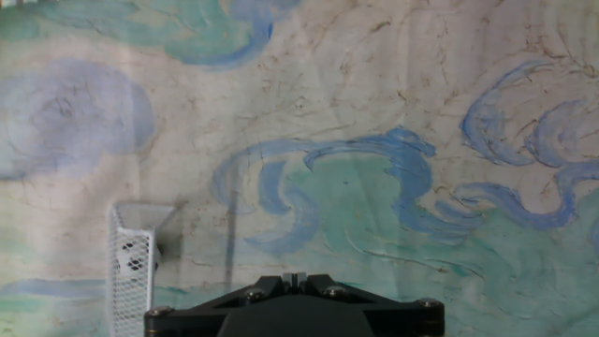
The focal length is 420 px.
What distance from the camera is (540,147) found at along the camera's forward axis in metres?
0.363

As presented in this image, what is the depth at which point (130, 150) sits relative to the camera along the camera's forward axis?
360 millimetres

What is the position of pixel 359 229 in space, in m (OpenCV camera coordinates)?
(0.051, 0.058, 0.376)

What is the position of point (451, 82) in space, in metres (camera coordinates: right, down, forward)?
(0.124, -0.068, 0.353)

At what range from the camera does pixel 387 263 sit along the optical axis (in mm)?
381

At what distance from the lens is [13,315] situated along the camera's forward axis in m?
0.387

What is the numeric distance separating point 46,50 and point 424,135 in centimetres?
32.0

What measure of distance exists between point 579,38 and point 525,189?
0.131m

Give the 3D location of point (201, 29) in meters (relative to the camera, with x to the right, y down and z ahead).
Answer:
(-0.082, -0.110, 0.344)

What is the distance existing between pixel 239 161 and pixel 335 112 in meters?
0.092

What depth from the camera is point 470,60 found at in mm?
350

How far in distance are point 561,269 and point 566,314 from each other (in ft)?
0.149

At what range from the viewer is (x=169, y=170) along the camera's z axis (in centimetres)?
36.4

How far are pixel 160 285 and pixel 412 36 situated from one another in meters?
0.308

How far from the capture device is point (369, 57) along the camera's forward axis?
34.9 centimetres

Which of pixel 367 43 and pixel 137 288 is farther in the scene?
pixel 137 288

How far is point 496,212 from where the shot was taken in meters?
0.373

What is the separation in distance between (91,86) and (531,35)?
363 millimetres

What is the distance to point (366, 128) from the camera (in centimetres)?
35.9

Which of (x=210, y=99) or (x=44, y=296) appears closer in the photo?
(x=210, y=99)
